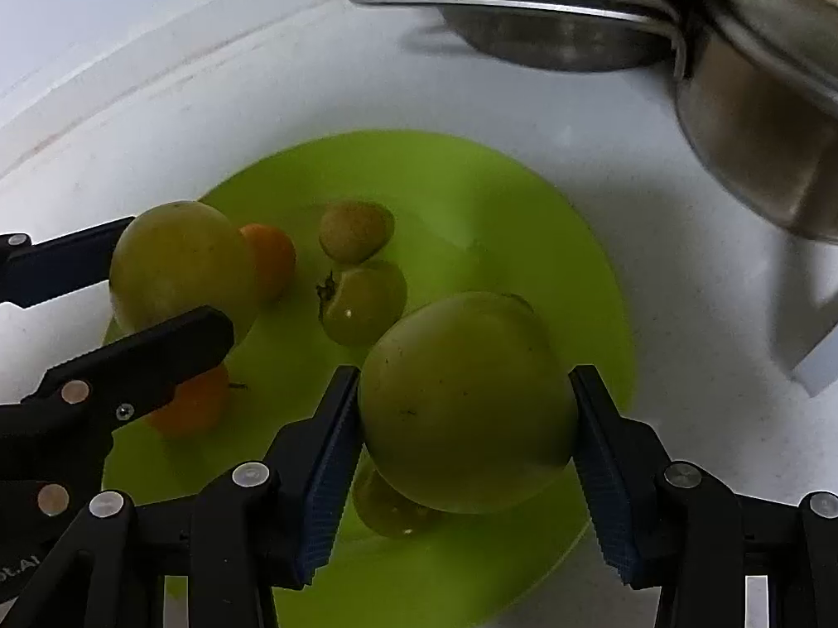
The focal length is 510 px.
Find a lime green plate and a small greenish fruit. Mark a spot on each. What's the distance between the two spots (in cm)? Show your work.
Lime green plate: at (479, 221), depth ~ 21.0 cm
Small greenish fruit: at (363, 299), depth ~ 17.5 cm
Difference across the image ~ 5.0 cm
Depth difference = 21.0 - 17.5 = 3.5 cm
Distance = sqrt(difference across the image**2 + depth difference**2) = sqrt(5.0**2 + 3.5**2) = 6.1 cm
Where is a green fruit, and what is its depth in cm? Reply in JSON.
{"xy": [469, 408], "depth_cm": 9.2}
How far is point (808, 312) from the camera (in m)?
0.178
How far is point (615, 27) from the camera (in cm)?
24.9
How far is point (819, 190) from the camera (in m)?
0.175
